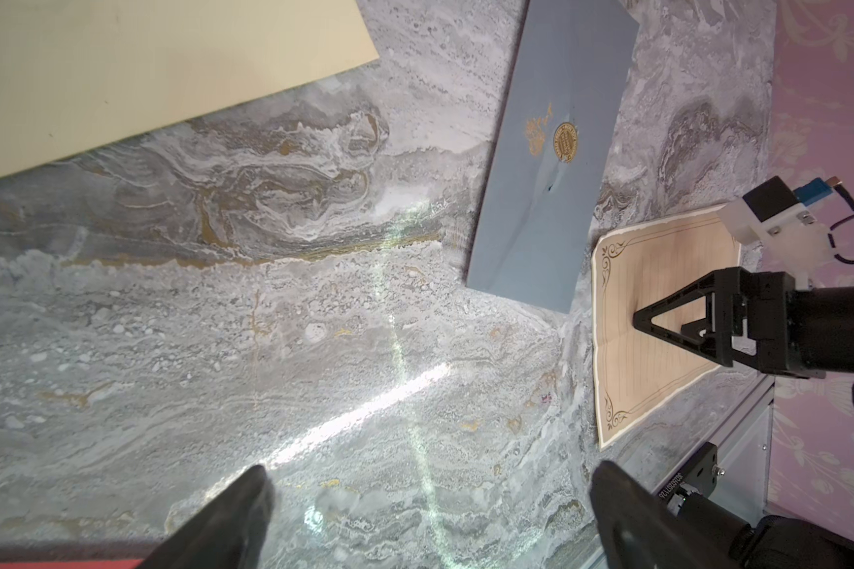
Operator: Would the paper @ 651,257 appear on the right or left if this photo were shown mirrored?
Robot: left
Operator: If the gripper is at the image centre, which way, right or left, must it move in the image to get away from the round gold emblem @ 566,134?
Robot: left
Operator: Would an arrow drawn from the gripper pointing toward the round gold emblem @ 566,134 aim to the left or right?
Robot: right
